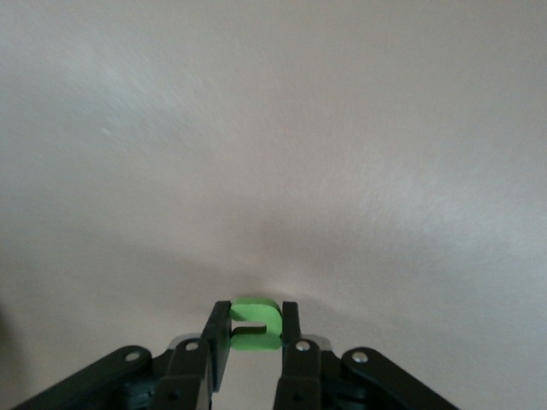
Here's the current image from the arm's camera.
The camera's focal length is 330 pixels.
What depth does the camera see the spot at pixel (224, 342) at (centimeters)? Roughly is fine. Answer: 14 cm.
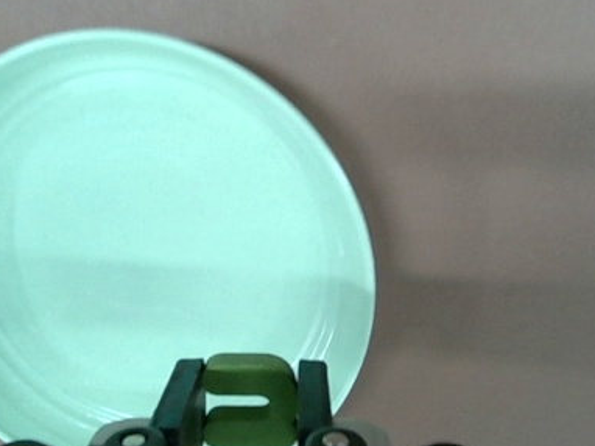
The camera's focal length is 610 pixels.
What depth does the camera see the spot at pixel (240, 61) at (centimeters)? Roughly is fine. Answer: 24 cm.
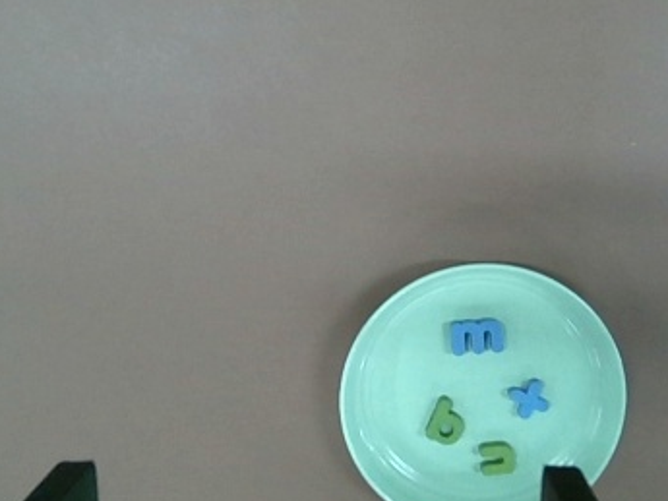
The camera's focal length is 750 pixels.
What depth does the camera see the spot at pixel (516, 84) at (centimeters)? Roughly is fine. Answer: 51 cm.
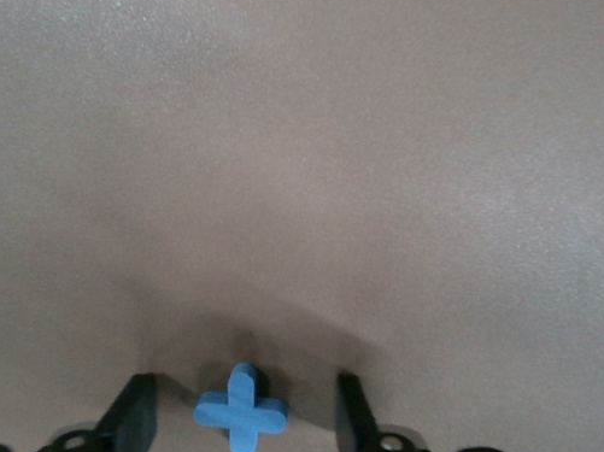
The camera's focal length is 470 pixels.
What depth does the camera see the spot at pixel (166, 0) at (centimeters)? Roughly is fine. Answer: 13 cm.
